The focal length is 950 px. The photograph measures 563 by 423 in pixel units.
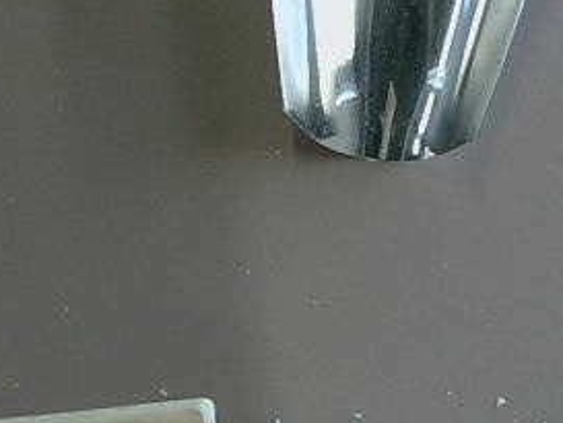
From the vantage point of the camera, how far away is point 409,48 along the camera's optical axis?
0.321 m

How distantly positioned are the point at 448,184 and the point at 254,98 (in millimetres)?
77

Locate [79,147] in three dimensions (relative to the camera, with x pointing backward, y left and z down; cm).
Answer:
(-35.4, 7.3, -2.4)

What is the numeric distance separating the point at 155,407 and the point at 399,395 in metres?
0.086

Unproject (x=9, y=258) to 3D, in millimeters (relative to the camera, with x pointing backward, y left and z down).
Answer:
(-357, 98, 17)

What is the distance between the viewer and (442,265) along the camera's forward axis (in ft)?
1.122

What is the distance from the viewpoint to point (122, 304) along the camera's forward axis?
1.161 feet

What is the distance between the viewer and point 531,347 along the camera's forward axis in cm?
34.0

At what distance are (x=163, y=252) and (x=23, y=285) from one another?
0.052 meters

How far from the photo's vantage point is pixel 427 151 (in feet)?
1.073

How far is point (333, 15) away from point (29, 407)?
17.8 centimetres

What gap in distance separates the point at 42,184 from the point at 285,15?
111 mm

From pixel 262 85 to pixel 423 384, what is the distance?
12.3 centimetres

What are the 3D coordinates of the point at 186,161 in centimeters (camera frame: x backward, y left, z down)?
(-35.0, 3.4, -1.8)

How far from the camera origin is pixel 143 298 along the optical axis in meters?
0.353

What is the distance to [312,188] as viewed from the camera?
0.346 meters

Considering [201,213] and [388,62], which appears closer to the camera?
[388,62]

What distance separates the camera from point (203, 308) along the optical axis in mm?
351

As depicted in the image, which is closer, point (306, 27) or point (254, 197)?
point (306, 27)

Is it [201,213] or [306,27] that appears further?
[201,213]

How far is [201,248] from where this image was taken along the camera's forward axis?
35.1cm
